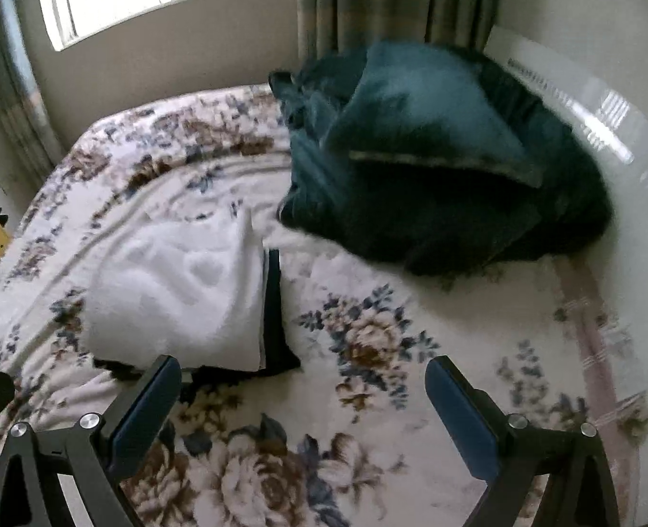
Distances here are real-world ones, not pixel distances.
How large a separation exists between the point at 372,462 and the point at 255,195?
59.6 cm

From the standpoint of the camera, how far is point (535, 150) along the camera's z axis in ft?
1.61

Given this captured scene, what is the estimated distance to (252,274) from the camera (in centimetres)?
40.7

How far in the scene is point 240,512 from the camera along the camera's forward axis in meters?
0.30

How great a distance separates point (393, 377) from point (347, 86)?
28.46 inches

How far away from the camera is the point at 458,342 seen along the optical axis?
1.598 feet

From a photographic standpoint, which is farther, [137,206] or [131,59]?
[131,59]

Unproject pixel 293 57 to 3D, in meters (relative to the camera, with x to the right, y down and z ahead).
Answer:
(-0.131, -1.018, 1.183)

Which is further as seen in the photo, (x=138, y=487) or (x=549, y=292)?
(x=549, y=292)

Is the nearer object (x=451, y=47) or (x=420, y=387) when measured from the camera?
(x=420, y=387)

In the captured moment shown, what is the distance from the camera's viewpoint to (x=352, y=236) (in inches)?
22.05

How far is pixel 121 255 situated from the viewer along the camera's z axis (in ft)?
1.21

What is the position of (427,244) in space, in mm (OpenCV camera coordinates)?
(179, -32, 482)

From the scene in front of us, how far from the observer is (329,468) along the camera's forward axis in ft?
1.19

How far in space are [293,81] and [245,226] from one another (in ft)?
2.31

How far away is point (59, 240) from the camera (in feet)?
1.85

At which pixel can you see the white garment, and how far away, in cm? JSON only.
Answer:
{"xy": [180, 293], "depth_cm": 37.0}

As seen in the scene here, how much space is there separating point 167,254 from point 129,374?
0.21 meters
